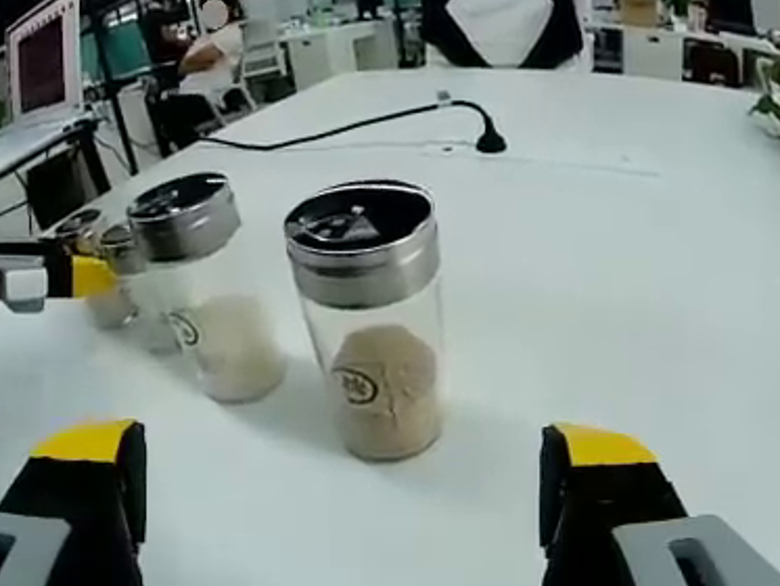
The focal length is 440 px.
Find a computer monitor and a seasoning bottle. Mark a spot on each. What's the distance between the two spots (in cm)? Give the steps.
Computer monitor: pixel (42, 38), depth ≈ 63.3 cm
Seasoning bottle: pixel (362, 243), depth ≈ 13.9 cm
Difference across the image ≈ 67.8 cm
Depth difference = 63.3 - 13.9 = 49.4 cm
Distance = √(difference across the image² + depth difference²) = √(67.8² + 49.4²) = 83.9 cm
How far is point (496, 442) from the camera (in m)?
0.186
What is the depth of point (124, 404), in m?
0.242
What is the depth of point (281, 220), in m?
0.433
